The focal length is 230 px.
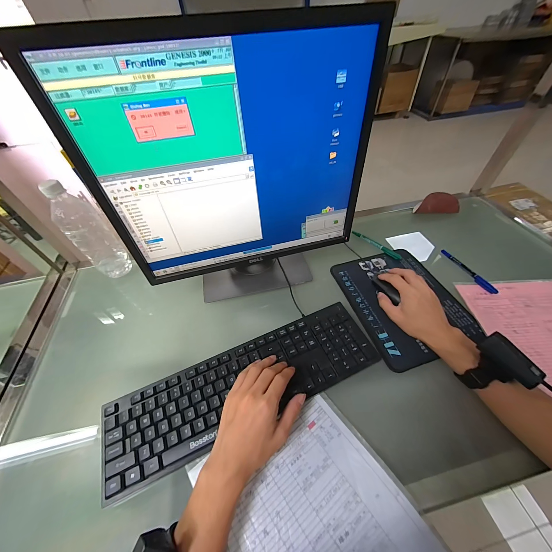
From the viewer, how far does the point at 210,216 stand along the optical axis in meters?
0.389

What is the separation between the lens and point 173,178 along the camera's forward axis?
0.328 meters

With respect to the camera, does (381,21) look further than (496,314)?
No

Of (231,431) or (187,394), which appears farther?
(187,394)

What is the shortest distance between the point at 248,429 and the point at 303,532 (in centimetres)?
13.4

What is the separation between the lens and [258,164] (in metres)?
0.344

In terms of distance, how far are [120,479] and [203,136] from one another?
18.03 inches

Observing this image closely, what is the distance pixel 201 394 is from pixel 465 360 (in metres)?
0.414

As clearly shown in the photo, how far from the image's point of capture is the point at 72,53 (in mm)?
232

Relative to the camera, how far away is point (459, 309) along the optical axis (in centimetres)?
46.7

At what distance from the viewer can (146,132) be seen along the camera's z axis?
28.6 cm

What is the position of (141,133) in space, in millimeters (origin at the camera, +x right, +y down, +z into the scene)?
(-165, -174, 285)

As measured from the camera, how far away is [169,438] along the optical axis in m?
0.329

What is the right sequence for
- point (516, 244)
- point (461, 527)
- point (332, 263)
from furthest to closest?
1. point (461, 527)
2. point (516, 244)
3. point (332, 263)

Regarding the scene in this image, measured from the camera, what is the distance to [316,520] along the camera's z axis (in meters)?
0.281

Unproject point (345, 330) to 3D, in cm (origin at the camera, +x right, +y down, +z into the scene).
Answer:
(12.7, 9.9, 42.4)

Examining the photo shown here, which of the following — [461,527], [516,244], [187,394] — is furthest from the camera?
[461,527]

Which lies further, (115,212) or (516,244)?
(516,244)

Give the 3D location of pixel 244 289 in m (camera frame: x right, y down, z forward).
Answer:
(-0.072, 0.031, 0.527)

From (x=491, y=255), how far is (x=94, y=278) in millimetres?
1101

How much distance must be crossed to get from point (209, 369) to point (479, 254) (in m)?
0.874

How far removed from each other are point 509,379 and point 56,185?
0.801 m

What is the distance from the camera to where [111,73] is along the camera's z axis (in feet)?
0.804
